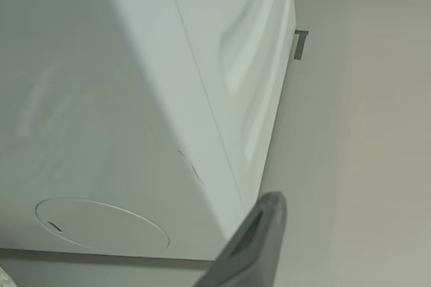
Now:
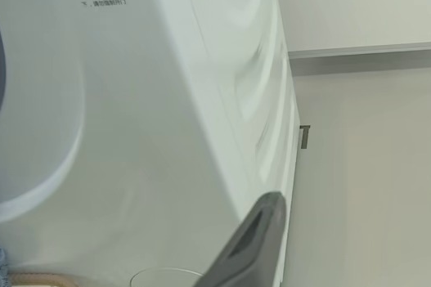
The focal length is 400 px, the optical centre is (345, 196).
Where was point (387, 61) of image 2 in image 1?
out of view
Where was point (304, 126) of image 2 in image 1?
[301, 31]
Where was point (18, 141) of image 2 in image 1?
out of view
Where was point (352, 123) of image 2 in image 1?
[359, 34]
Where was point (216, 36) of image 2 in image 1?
out of view
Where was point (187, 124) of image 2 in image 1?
out of view
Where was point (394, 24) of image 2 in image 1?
out of view
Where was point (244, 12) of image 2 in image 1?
out of view
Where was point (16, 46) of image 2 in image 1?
out of view
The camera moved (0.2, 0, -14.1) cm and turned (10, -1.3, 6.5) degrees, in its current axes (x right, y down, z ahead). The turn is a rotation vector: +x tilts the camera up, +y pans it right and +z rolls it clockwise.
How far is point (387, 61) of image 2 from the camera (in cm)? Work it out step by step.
In image 1: out of view, so can't triangulate
Depth by eye: about 118.5 cm
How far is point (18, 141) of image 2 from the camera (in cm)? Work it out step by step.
In image 1: out of view, so can't triangulate
Depth by eye: about 35.8 cm
